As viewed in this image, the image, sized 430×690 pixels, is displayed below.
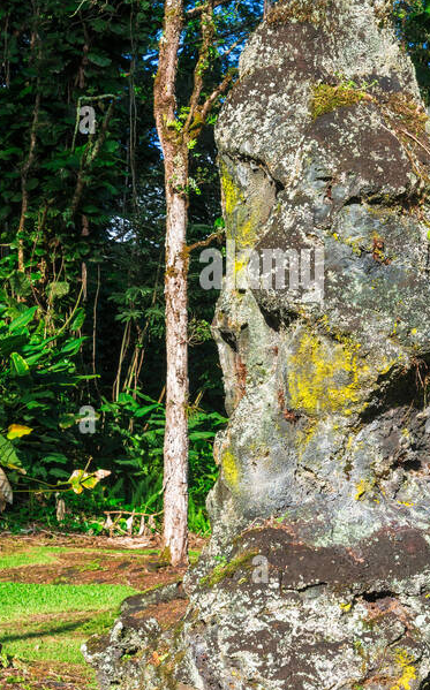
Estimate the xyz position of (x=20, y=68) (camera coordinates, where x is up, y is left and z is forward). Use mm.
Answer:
(4556, 3194, 16763)

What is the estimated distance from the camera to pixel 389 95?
4699mm

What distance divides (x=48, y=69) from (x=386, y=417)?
13.2 meters

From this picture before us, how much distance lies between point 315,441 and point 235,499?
0.47m

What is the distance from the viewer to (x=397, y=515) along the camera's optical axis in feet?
13.6

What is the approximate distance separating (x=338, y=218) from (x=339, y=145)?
338 mm

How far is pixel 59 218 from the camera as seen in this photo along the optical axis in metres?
15.6

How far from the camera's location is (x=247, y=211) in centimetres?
458

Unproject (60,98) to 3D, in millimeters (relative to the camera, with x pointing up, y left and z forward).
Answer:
(3960, 2467, 16320)

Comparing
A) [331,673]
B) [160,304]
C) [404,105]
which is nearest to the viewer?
[331,673]

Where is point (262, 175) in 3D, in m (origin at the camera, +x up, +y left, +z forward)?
(0.76, -0.21, 4.53)

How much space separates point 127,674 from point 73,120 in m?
12.6

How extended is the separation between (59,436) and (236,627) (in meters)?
10.0

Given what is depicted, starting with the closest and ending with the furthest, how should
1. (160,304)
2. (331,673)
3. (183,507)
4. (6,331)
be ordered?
(331,673) → (183,507) → (6,331) → (160,304)

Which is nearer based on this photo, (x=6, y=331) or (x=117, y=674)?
(x=117, y=674)

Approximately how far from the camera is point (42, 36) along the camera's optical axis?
16172 millimetres

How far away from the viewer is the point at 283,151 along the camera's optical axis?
439 cm

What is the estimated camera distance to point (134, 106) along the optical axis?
1686 cm

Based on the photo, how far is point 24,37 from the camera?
1695 cm

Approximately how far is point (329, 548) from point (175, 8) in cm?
738

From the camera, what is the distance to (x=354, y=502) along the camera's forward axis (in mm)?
4121

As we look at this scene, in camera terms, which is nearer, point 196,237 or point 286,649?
point 286,649

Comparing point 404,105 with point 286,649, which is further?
point 404,105
